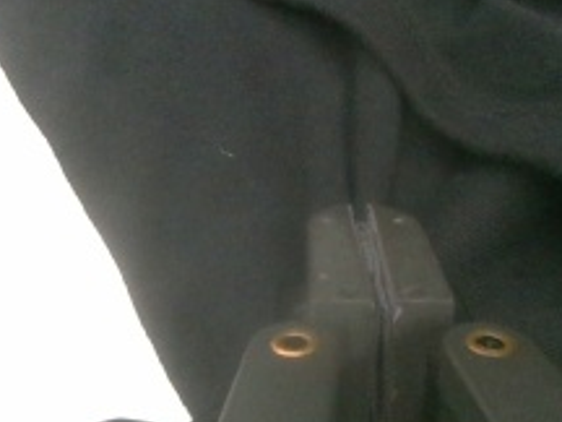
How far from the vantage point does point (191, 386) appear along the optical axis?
3.82 inches

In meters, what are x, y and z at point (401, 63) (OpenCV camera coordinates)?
(0.024, -0.029, 0.109)

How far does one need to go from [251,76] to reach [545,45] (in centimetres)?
5.9

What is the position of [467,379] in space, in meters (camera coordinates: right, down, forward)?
(0.022, 0.019, 0.064)

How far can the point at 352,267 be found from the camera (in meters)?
0.085

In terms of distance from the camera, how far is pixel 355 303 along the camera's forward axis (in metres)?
0.077

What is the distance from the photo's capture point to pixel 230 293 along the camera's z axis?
3.82 inches

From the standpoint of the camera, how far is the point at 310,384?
64 millimetres

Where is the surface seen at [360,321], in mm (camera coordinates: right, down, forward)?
(11, 15, 77)

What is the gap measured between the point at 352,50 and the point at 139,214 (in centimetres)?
5.3

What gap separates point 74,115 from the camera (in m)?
0.105

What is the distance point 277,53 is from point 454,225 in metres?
0.049

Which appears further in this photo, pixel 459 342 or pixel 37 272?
pixel 37 272

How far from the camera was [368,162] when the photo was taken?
0.105 metres

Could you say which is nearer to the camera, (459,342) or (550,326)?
(459,342)

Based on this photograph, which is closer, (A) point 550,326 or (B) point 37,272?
(A) point 550,326

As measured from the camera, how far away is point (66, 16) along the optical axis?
0.113 m

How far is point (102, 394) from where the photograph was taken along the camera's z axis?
10.1 centimetres

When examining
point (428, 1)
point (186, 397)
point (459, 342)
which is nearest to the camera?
point (459, 342)

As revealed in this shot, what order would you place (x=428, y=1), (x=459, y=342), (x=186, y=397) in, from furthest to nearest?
(x=428, y=1) > (x=186, y=397) > (x=459, y=342)

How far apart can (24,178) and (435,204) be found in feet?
0.278

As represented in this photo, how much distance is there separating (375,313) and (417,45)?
0.060m

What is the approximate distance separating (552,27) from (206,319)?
0.087 m
